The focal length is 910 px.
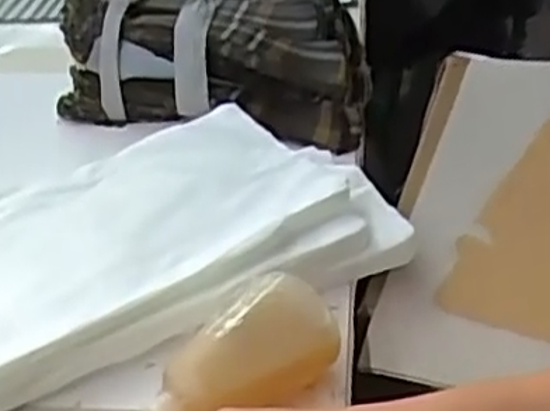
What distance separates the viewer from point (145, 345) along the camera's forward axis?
1.835 feet

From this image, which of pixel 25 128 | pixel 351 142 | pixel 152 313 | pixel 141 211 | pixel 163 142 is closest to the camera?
pixel 152 313

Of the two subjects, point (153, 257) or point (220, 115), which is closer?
point (153, 257)

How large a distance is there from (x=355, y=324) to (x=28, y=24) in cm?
64.6

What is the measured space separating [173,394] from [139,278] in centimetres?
10.8

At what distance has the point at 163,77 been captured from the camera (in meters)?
0.80

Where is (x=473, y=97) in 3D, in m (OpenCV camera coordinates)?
(0.193, -0.106, 0.902)

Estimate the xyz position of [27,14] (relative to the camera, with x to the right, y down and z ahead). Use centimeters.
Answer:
(-29.9, -23.1, 108.3)

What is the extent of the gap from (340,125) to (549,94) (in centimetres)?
28.2

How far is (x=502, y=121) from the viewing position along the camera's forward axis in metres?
0.90

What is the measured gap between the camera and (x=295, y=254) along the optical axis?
0.60 meters

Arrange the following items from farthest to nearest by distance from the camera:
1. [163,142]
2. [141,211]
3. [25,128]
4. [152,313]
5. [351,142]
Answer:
[25,128]
[351,142]
[163,142]
[141,211]
[152,313]

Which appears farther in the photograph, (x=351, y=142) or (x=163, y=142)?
(x=351, y=142)

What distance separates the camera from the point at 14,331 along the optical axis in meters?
0.58

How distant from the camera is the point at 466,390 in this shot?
1.434 feet

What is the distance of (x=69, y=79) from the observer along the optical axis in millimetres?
821

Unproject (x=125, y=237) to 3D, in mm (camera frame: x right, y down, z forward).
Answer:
(-99, 21, 597)

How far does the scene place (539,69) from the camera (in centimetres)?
96.8

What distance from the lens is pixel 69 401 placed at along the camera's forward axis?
54.2 cm

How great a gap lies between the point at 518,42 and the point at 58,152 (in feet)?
4.03

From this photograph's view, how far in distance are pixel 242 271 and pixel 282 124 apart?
0.23 metres

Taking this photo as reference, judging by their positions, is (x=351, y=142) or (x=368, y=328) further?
(x=351, y=142)

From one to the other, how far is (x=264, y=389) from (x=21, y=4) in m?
0.73
